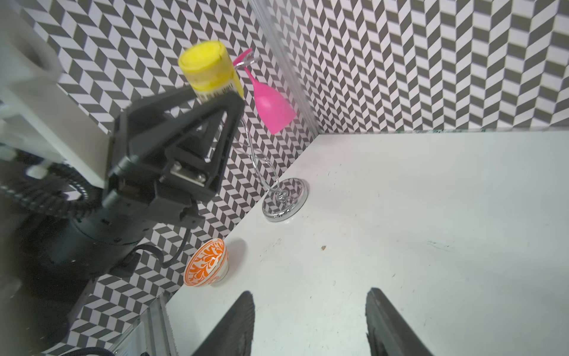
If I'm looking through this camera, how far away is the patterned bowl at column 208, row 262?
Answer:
about 20.1 inches
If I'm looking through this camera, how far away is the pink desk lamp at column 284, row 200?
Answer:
about 22.3 inches
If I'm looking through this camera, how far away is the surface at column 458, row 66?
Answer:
about 15.5 inches
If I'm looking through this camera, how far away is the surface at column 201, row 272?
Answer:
about 19.6 inches
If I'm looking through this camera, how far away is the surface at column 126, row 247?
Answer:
about 7.1 inches
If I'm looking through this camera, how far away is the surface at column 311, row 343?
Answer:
about 12.0 inches
